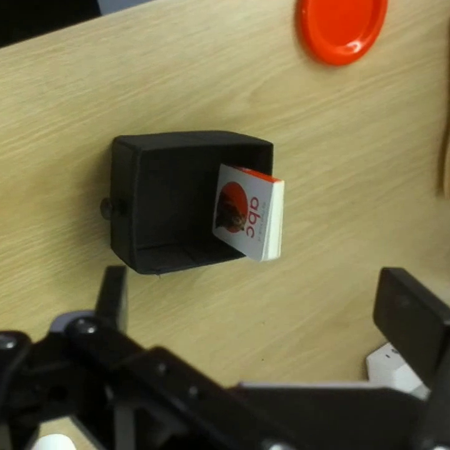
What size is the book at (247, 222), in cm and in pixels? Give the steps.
Actual size ≈ 9.9 cm
Opposite edges: (244, 255), (253, 170)
Size in pixels = √((253 - 244)² + (255 - 170)²) = 85 px
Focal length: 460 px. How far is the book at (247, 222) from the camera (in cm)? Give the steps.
Distance = focal length · actual size / size in pixels = 460 · 9.9 / 85 = 53.6 cm
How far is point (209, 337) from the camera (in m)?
0.657
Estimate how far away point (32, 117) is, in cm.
44.8
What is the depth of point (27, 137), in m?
0.452
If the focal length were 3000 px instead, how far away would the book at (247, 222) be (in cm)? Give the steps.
Distance = focal length · actual size / size in pixels = 3000 · 9.9 / 85 = 349.4 cm
